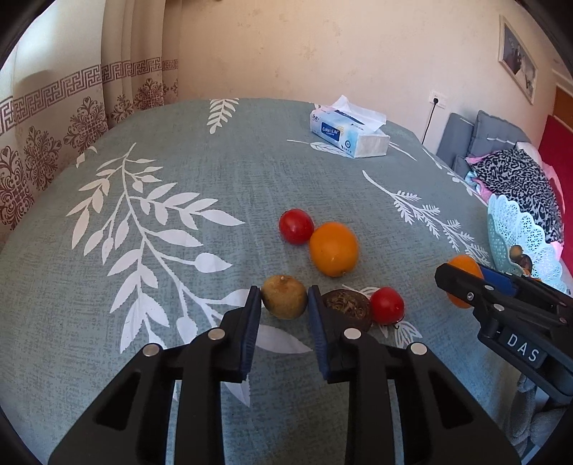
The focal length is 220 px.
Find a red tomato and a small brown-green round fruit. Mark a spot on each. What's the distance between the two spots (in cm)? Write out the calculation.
Red tomato: pixel (295, 223), depth ≈ 17.3 cm
Small brown-green round fruit: pixel (285, 297), depth ≈ 11.8 cm
Offset across the image ≈ 4.4 cm
Depth offset = 17.3 − 11.8 = 5.5 cm
Total distance = √(offset across the image² + depth offset²) = √(4.4² + 5.5²) = 7.0 cm
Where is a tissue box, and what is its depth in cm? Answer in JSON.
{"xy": [345, 131], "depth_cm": 30.9}
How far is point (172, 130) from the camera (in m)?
0.325
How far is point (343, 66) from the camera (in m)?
0.839
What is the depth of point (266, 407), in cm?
9.4
